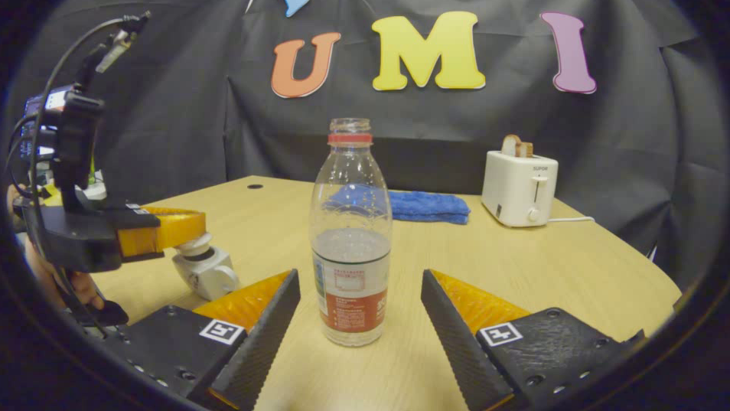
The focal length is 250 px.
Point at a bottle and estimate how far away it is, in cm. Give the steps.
Position in the image: (351, 203)
Edge pixels: (310, 232), (390, 232)
Size in the image = 390 − 310 = 80 px
Real size ≈ 5.5 cm
Depth = focal length × real size ÷ size in the image = 250 × 5.5 ÷ 80 = 17.2 cm
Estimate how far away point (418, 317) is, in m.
0.227
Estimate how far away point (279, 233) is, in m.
0.459
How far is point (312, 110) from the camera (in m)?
0.890
